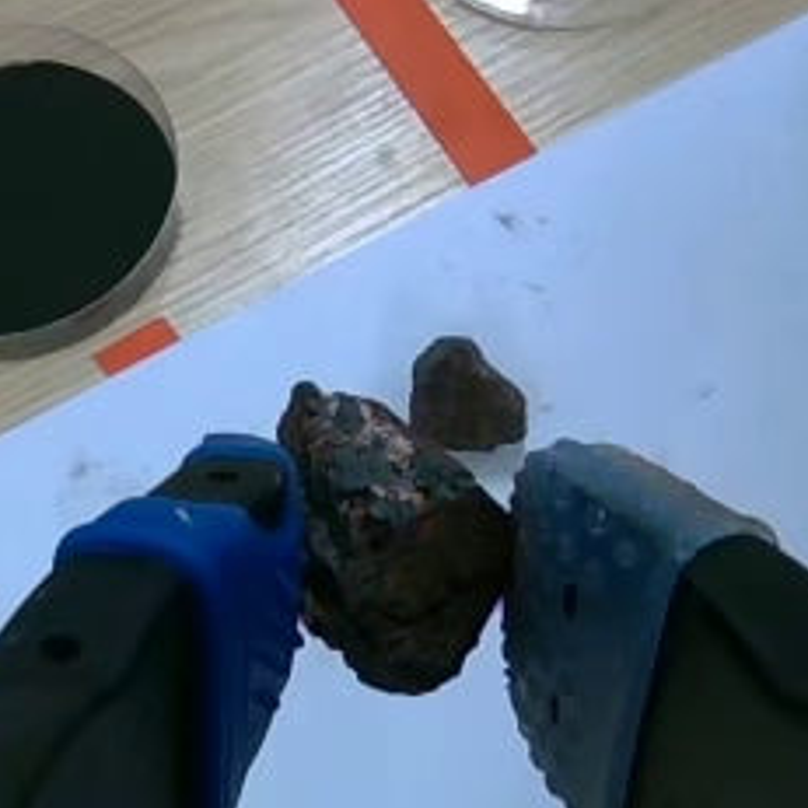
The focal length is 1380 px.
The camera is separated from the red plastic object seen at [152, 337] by 13.0in.
